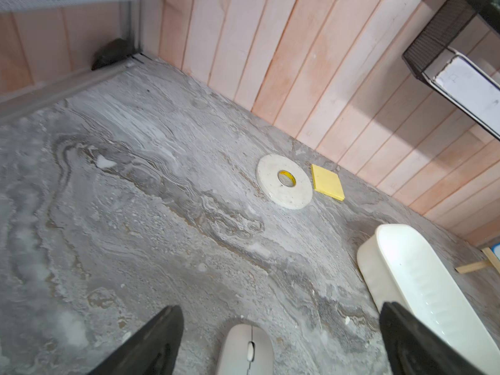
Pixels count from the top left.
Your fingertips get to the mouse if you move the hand 3.4 cm left, 13.1 cm down and 5.2 cm forward.
